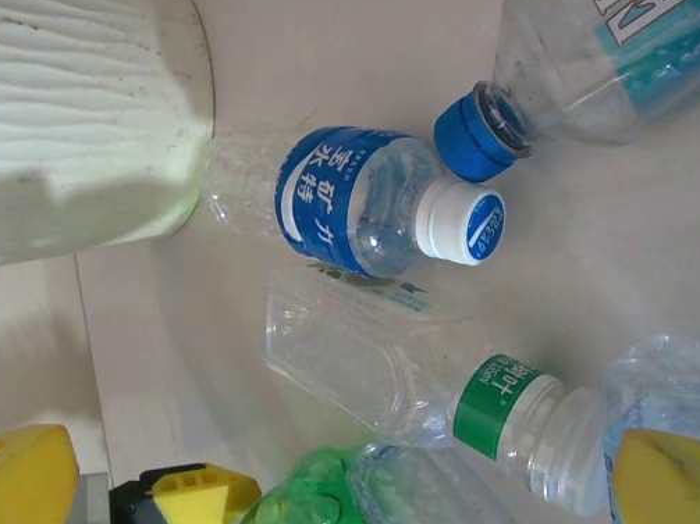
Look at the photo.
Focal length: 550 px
Would a person facing the camera see the blue-capped bottle at [619, 22] to the left of the blue-labelled white-capped bottle at [347, 203]? -> yes
Measuring horizontal pixel position from the image's left edge, is the blue-labelled white-capped bottle at [347, 203] farther from that edge than the blue-capped bottle at [619, 22]? -> no
